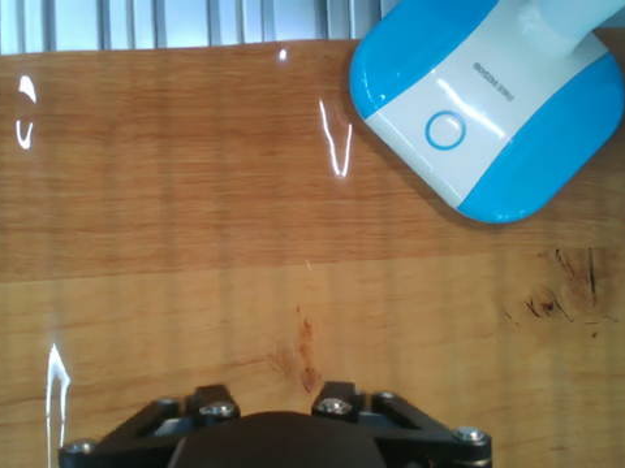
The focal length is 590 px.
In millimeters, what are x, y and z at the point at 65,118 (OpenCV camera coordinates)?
(-168, -78, 393)

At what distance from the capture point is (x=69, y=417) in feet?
1.267

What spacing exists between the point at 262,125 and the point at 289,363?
6.45 inches

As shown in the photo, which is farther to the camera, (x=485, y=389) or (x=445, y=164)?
(x=485, y=389)

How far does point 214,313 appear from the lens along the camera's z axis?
0.396 metres

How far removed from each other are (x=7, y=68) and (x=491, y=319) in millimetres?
373

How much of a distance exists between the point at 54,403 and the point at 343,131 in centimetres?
26.7

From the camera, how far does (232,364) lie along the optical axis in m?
0.396

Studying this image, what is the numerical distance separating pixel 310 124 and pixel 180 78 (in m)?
0.095

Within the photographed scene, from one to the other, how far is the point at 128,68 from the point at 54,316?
0.576 feet

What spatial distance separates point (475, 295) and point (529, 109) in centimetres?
12.8

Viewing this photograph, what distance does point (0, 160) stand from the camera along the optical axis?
1.277ft

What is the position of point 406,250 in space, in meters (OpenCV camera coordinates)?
(0.065, 0.011, 0.408)

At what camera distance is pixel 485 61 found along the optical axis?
15.03 inches

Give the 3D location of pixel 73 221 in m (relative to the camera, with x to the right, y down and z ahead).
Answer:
(-0.161, -0.008, 0.391)

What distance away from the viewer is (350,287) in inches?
15.91

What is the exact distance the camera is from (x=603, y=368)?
1.372 feet

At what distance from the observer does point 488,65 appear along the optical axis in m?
0.382

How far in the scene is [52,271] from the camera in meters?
0.389

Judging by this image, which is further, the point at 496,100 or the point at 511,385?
the point at 511,385
